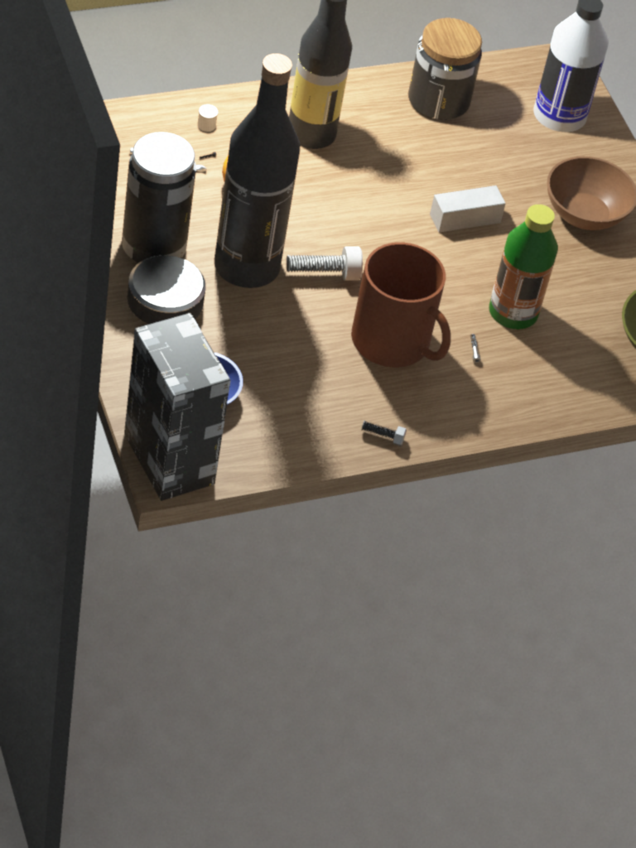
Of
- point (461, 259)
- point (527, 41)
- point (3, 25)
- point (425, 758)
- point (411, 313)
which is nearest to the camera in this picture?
point (3, 25)

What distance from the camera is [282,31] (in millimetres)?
4068

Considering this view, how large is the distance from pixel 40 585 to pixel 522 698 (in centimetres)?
89.6

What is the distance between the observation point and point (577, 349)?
2.65m

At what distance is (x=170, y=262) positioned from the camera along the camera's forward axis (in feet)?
8.56

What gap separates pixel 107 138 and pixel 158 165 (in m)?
0.56

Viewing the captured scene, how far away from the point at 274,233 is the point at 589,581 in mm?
1009

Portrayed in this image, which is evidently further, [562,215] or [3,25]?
[562,215]

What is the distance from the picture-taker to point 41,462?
2467 millimetres

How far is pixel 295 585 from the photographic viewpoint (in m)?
3.32

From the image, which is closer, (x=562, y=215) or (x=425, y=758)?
(x=562, y=215)

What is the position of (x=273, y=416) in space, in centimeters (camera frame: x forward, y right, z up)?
(253.3, -4.8, 0.8)

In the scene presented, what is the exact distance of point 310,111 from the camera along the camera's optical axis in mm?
2761

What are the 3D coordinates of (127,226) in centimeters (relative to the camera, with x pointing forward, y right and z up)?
(262.1, -21.2, 21.9)

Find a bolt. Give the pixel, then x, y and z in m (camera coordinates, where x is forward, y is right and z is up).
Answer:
[330, 263], at (2.655, 0.014, 0.180)

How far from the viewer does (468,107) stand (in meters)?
2.87

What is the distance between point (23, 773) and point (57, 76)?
1139mm

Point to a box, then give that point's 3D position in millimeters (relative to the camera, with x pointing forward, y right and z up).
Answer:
[175, 406], at (2325, -140, 18)

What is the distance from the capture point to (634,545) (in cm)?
344.2
